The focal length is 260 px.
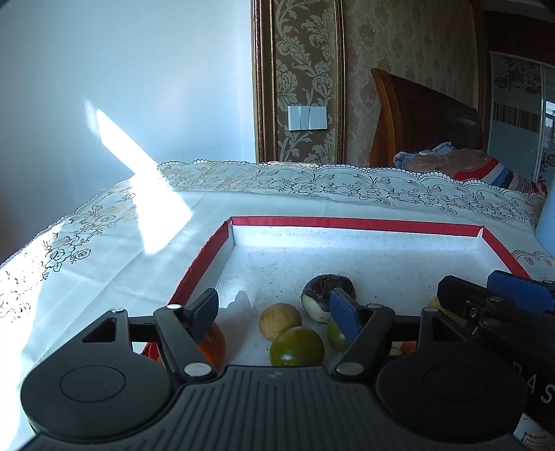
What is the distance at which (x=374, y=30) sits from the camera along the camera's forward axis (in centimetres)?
91.1

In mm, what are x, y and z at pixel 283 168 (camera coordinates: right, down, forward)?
(21, -141, 574)

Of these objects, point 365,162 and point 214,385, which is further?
point 365,162

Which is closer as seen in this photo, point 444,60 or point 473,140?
point 444,60

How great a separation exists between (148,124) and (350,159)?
2.820ft

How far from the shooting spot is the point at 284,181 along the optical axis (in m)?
0.492

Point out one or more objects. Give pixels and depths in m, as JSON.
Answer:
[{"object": "tray", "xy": [354, 224], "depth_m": 0.270}]

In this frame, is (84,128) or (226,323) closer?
(226,323)

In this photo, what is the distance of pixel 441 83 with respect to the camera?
1.347 m

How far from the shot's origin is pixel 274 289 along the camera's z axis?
0.745 ft

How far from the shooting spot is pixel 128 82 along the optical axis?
0.596 meters

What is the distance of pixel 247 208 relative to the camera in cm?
38.7

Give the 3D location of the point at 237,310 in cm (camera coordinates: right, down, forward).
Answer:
(-3.0, 6.5, 20.5)

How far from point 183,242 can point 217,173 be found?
289mm

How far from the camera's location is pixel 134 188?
0.500m

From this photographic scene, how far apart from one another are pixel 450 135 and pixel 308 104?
1.225 meters

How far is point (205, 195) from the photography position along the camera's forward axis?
1.441 ft

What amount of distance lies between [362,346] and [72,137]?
869 mm
